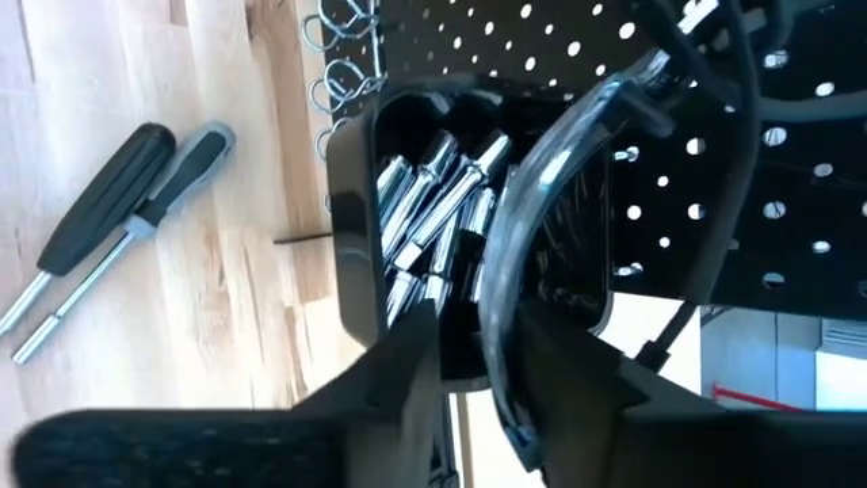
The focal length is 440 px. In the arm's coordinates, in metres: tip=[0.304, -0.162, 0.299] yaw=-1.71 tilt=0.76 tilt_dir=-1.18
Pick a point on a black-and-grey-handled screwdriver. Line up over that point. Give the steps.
Black-and-grey-handled screwdriver: pixel (199, 157)
Going straight down, the gripper lands at: (376, 300)
Error right in the image ≈ -0.013 m
Error up in the image ≈ 0.081 m
Image right, in the arm's axes = (cos(yaw), sin(yaw)) = (cos(-1.71), sin(-1.71)) = (-0.139, -0.990)
Image up, in the arm's axes = (-sin(yaw), cos(yaw)) = (0.990, -0.139)
Move = error right × image right + error up × image up = -0.013 × (-0.139, -0.990) + 0.081 × (0.990, -0.139) = (0.082, 0.002) m
Target = tip + move = (0.304, -0.162) + (0.082, 0.002) = (0.386, -0.160) m
Distance to move = √(0.082² + 0.002²) = 0.082 m
Lined up to begin with (within 0.02 m)? 0.082 ≥ 0.02, so no
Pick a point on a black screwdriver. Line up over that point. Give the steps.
Black screwdriver: pixel (122, 183)
Going straight down, the gripper lands at: (376, 300)
Error right in the image ≈ -0.059 m
Error up in the image ≈ 0.058 m
Image right, in the arm's axes = (cos(yaw), sin(yaw)) = (cos(-1.71), sin(-1.71)) = (-0.139, -0.990)
Image up, in the arm's axes = (-sin(yaw), cos(yaw)) = (0.990, -0.139)
Move = error right × image right + error up × image up = -0.059 × (-0.139, -0.990) + 0.058 × (0.990, -0.139) = (0.066, 0.050) m
Target = tip + move = (0.304, -0.162) + (0.066, 0.050) = (0.370, -0.112) m
Distance to move = √(0.066² + 0.050²) = 0.083 m
Lined up to begin with (within 0.02 m)? 0.083 ≥ 0.02, so no
